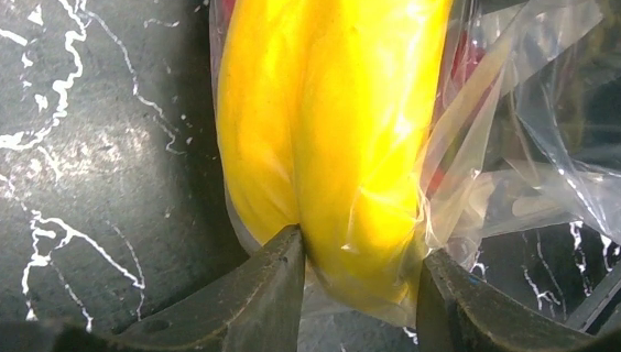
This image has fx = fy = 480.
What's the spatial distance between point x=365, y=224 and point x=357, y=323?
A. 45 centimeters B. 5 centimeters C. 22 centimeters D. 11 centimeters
D. 11 centimeters
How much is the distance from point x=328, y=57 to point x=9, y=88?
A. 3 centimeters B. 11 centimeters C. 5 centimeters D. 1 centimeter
B. 11 centimeters
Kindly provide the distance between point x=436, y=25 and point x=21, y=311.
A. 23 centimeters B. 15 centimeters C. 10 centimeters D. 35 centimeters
B. 15 centimeters
